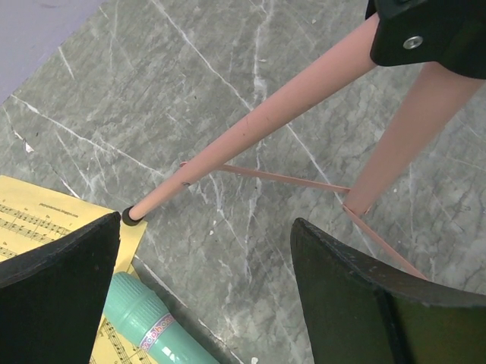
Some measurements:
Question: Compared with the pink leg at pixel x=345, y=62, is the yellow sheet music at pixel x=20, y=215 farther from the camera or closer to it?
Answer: farther

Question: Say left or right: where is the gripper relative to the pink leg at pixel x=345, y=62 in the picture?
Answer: left

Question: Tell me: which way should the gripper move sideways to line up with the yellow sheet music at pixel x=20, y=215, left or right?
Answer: left

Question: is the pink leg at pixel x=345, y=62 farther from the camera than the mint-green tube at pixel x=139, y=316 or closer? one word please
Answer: closer

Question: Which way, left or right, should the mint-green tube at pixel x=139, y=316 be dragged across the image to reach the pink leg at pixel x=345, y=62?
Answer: right

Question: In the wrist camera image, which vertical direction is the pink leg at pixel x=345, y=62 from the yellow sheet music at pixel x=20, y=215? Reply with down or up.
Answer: up

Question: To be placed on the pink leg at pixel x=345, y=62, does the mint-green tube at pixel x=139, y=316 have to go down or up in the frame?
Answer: up

